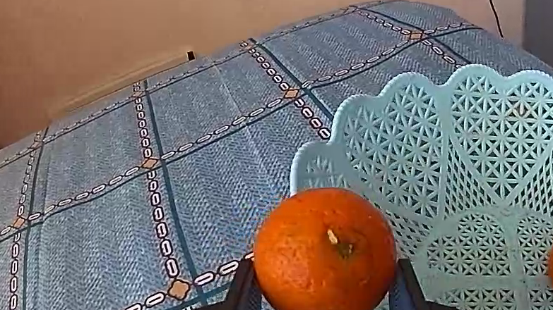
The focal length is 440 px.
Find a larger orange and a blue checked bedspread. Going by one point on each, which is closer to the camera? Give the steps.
Larger orange: at (324, 247), depth ≈ 10.3 cm
Blue checked bedspread: at (69, 250), depth ≈ 26.3 cm
Compare the depths: 10.3 < 26.3
Closer: larger orange
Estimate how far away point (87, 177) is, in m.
0.327
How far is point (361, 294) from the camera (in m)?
0.104
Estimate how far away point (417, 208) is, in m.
0.227
